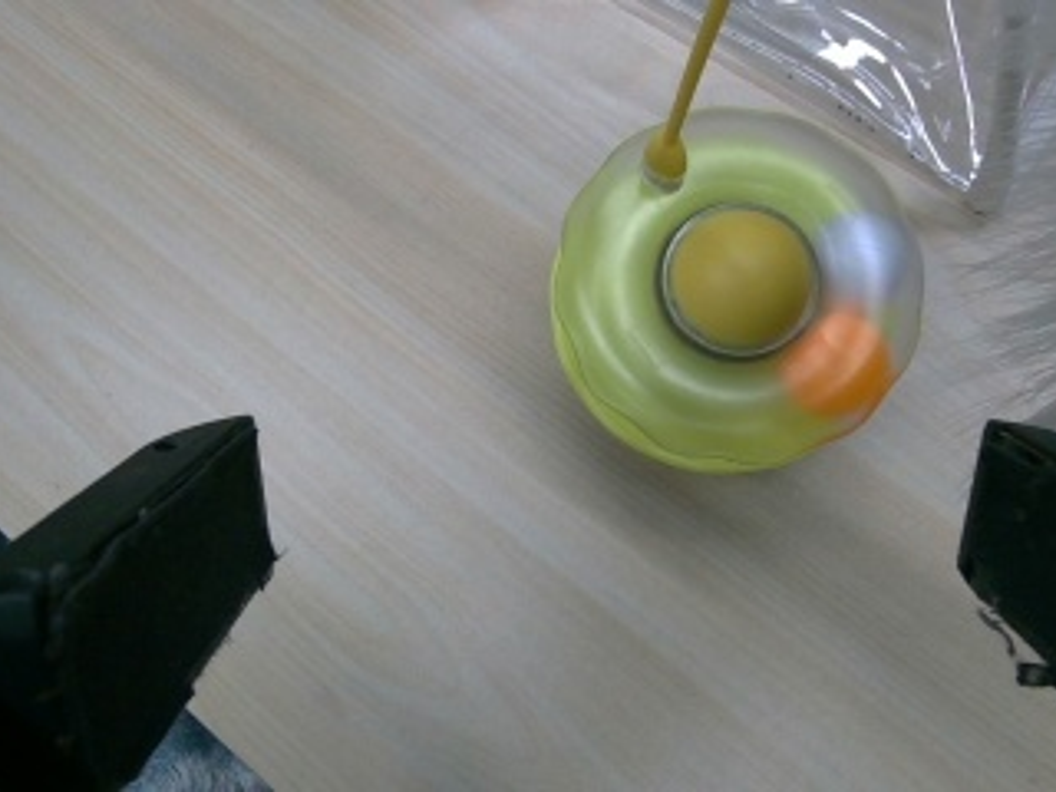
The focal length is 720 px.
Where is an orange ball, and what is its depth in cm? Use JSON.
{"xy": [836, 364], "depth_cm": 15.7}
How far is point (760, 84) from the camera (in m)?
0.222
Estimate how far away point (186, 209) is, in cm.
24.5
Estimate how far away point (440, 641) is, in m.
0.217
